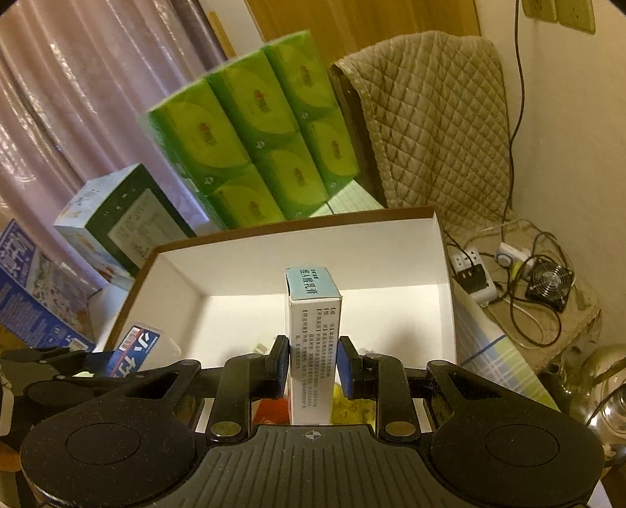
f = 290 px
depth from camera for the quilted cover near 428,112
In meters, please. Its depth is about 0.501 m.
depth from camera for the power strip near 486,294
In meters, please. Its depth is about 0.570 m.
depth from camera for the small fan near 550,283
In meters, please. Its depth is about 0.523 m.
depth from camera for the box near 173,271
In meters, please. Its depth is about 0.380 m.
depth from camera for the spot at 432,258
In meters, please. Its depth is about 0.281 m.
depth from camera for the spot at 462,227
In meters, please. Its depth is about 0.720 m.
